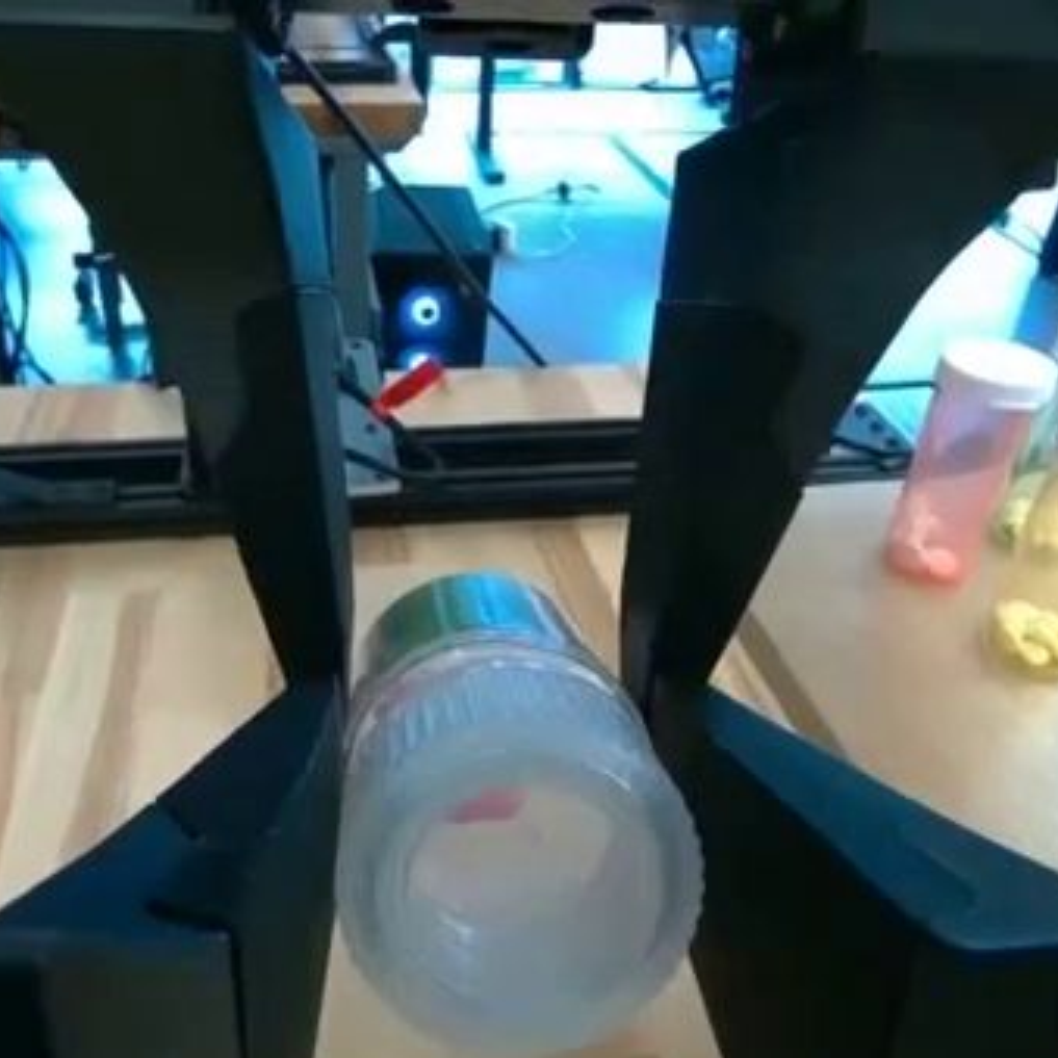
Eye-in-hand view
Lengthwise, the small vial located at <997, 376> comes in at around 0.063 m.
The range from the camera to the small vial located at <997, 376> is 0.241 m.
